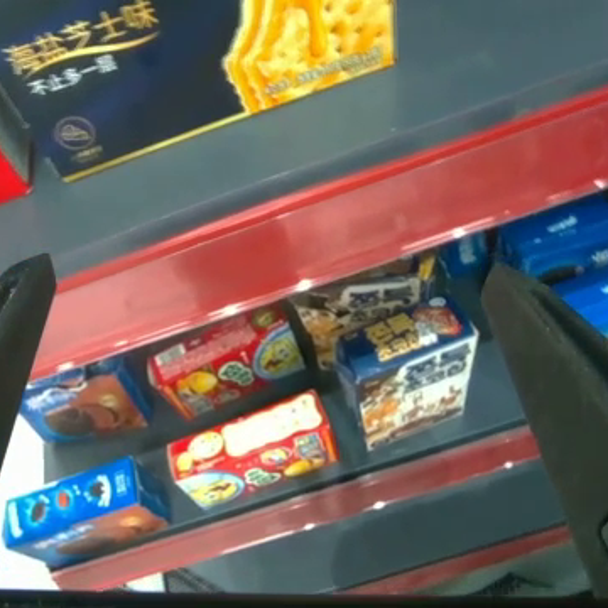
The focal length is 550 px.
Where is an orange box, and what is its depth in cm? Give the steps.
Position in the image: (271, 446)
Endpoints: (176, 482), (328, 424)
Apparent size = √((328 - 176)² + (482 - 424)²) = 163 px
Physical size ≈ 14.7 cm
Distance = focal length · physical size / apparent size = 550 · 14.7 / 163 = 49.6 cm
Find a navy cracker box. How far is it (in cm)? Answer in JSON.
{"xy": [125, 75], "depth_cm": 22.1}
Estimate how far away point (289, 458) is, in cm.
51.8
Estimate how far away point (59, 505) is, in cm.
51.2
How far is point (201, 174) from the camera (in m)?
0.228
